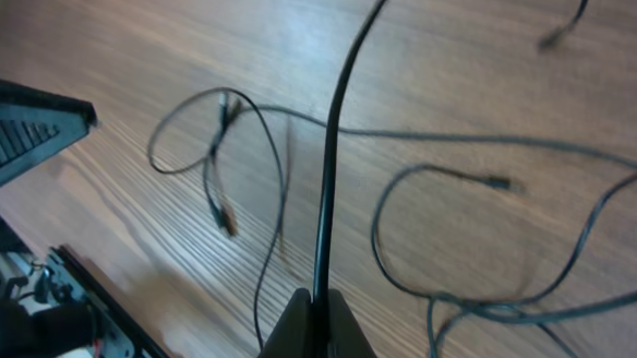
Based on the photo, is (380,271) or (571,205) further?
(380,271)

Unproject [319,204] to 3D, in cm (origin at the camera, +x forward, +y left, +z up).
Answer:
(35.9, -0.1, -2.6)

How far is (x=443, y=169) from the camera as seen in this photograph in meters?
0.308

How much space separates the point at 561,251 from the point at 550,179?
55mm

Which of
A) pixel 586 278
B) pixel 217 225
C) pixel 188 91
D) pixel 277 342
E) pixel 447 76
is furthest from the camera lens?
pixel 188 91

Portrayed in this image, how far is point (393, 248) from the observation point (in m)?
0.325

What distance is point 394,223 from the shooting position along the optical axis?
1.068 feet

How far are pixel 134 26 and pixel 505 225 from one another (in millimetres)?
532

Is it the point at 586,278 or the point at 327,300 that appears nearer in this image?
the point at 327,300

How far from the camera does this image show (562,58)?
0.891 feet

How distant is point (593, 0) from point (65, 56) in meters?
0.702

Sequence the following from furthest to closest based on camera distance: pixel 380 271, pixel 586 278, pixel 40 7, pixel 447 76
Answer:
pixel 40 7 → pixel 380 271 → pixel 447 76 → pixel 586 278

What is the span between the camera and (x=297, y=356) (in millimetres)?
61

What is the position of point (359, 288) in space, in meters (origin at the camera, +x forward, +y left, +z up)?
(0.338, -0.039, -0.104)

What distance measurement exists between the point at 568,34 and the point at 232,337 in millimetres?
435

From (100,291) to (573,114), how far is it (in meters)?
0.597

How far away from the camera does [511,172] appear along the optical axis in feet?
0.934

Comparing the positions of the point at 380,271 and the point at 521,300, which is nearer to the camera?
the point at 521,300

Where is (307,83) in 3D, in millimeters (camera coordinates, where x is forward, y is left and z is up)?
(371, 12, 100)

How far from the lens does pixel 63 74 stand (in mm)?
578

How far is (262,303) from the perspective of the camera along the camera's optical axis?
387 millimetres

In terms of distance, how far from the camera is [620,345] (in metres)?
0.250

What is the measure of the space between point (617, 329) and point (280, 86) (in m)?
0.356
